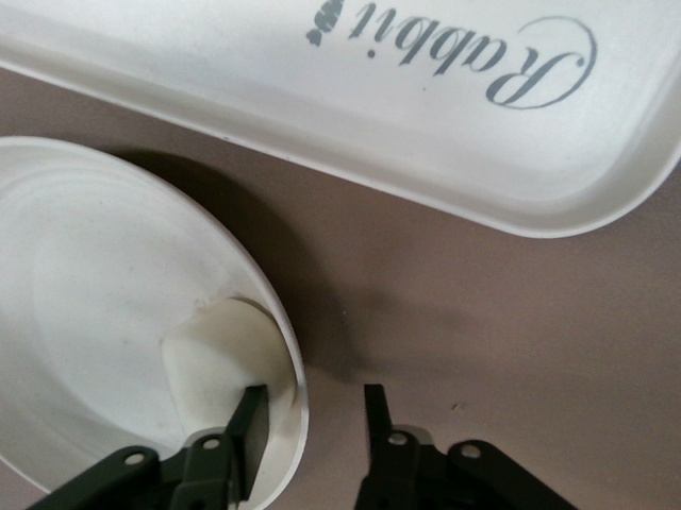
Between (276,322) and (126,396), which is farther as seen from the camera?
(126,396)

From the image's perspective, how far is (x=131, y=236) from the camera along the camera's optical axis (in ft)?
0.58

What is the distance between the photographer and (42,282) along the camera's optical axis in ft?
0.65

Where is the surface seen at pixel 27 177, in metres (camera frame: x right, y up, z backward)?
(-0.129, 0.032, -0.166)

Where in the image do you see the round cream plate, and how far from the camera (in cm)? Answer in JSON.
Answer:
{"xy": [96, 288], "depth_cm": 19.2}

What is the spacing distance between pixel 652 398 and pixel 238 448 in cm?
15.5

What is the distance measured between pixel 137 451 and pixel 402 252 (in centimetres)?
10.7

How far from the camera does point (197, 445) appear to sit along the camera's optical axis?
0.376ft

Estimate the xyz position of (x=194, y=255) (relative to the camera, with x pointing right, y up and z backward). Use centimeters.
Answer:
(-6.2, 0.0, -17.1)

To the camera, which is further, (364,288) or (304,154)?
(364,288)

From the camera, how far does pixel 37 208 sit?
0.584 ft

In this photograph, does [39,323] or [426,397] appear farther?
[39,323]

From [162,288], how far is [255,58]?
0.10m

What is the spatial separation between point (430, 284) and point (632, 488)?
0.13 metres

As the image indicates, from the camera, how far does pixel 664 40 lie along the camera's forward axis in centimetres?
11.6

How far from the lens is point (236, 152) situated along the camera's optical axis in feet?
0.52

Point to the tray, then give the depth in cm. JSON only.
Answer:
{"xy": [319, 105], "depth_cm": 14.2}

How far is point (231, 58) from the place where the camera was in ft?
0.47

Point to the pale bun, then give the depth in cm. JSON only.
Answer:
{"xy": [217, 351], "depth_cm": 14.9}

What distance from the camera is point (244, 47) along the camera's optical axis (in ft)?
0.46
